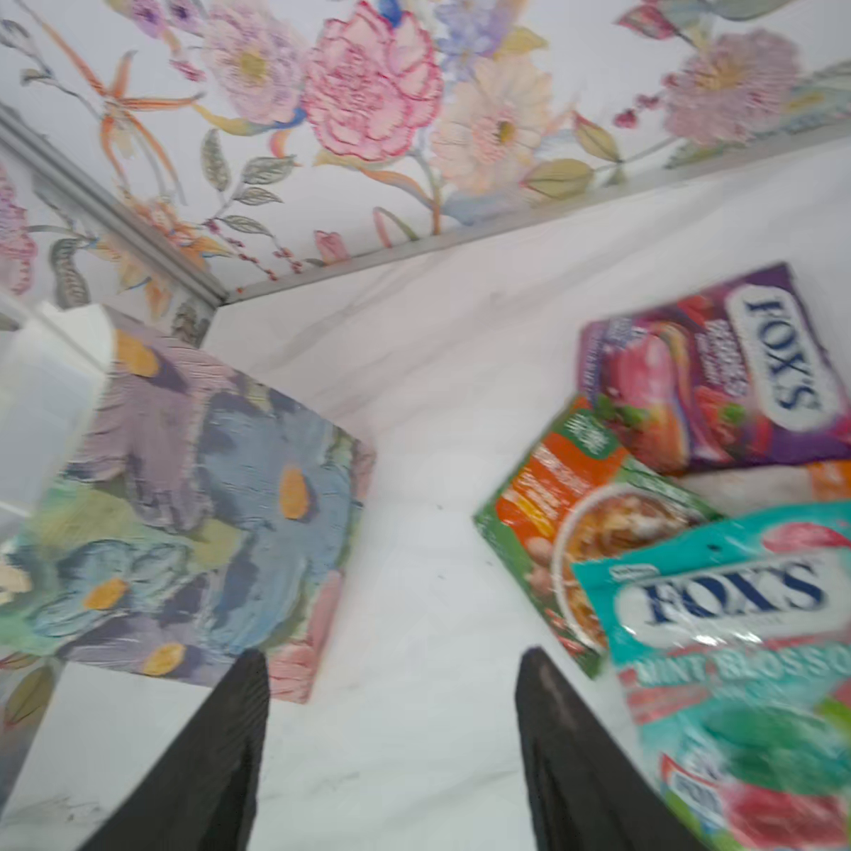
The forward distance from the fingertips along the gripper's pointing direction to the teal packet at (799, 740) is 59 mm.
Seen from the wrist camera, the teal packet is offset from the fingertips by 180 mm to the right.
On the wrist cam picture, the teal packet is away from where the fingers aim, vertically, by 127 mm down.
